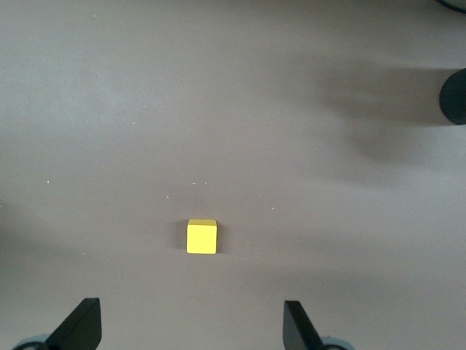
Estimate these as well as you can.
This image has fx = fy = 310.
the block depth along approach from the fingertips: 36.2 cm
